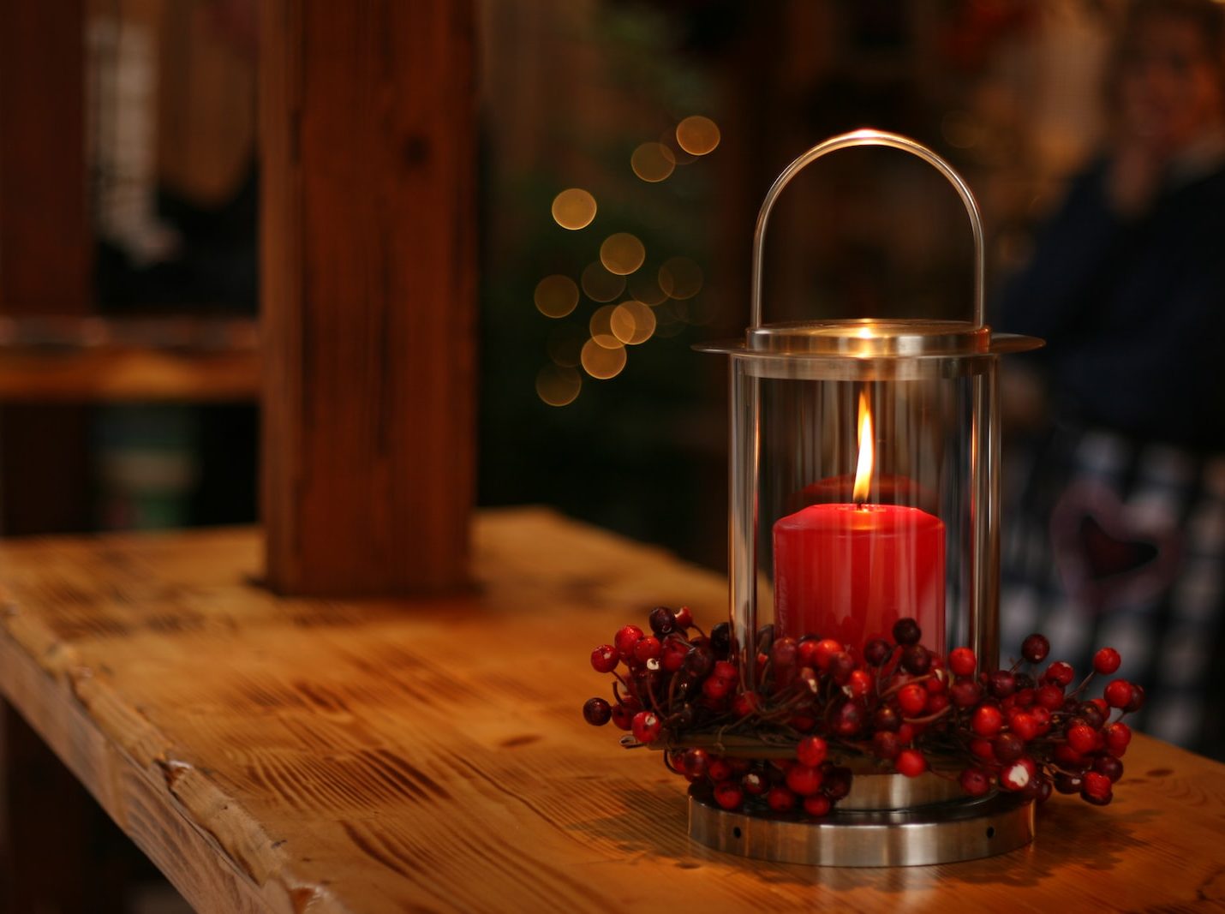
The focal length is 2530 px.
How much length does the metal lantern base at pixel x=868, y=833 have?
142 millimeters or so.
If you measured the longest edge of the glass lantern at pixel x=869, y=522 and of the candle flame at pixel x=863, y=451, which would be greater?
The glass lantern.
What width must the gripper clear to close on the red pillar candle at pixel x=860, y=565?
The red pillar candle at pixel x=860, y=565: about 76 millimeters.
How wide is the metal lantern handle at pixel x=845, y=145 where the fingers would close on it?
Approximately 94 millimeters.
